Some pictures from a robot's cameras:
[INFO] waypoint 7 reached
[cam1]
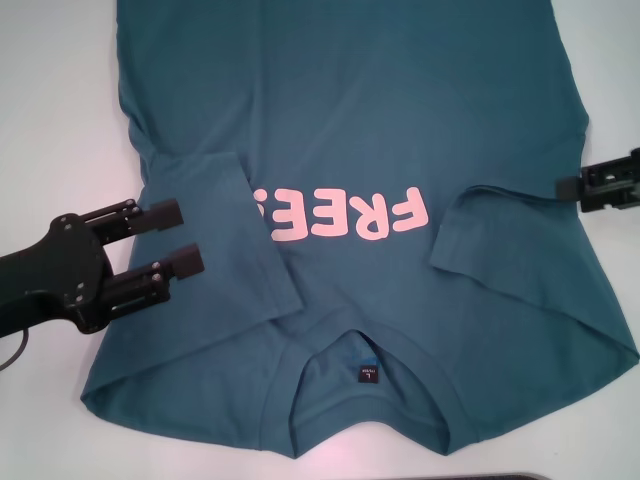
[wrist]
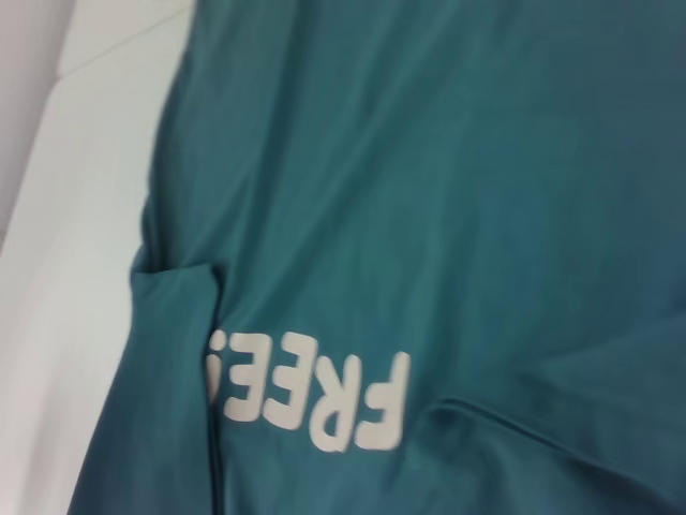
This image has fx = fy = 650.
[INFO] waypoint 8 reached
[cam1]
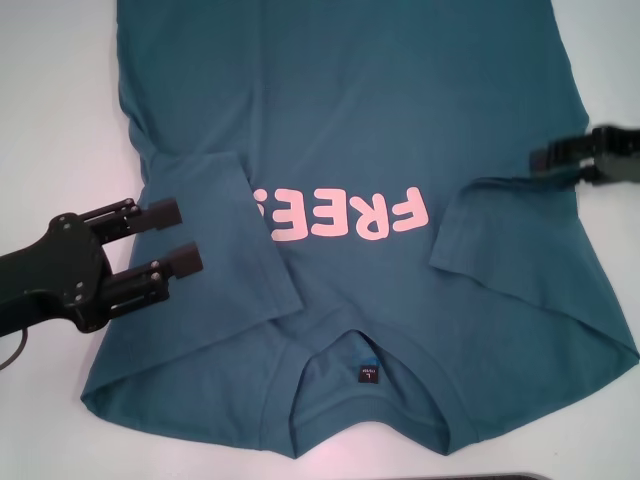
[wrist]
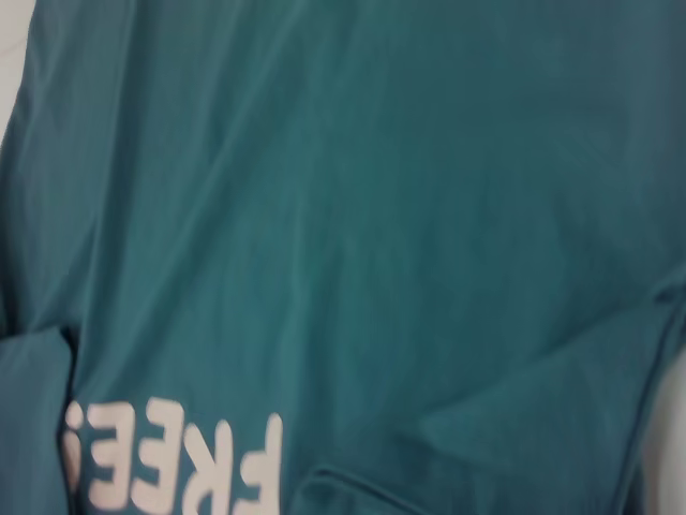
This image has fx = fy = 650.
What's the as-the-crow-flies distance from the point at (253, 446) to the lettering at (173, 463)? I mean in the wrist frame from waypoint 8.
5.7 centimetres
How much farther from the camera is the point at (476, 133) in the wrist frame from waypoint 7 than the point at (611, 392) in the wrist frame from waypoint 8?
12.2 centimetres
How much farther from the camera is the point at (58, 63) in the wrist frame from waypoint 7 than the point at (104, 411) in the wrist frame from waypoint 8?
51.4 centimetres
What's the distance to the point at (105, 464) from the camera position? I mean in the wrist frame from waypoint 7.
46.9 centimetres
